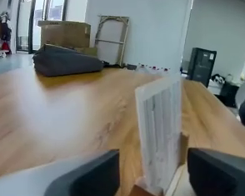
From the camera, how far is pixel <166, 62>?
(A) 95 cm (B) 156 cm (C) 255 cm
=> C
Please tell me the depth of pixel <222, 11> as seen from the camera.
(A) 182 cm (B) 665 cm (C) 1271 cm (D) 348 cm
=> A
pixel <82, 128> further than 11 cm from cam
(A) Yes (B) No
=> A
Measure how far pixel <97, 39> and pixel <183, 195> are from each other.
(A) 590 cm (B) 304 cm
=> B
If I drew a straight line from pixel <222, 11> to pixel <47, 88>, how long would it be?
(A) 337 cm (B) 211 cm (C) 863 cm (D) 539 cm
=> A
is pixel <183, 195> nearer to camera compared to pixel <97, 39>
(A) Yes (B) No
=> A
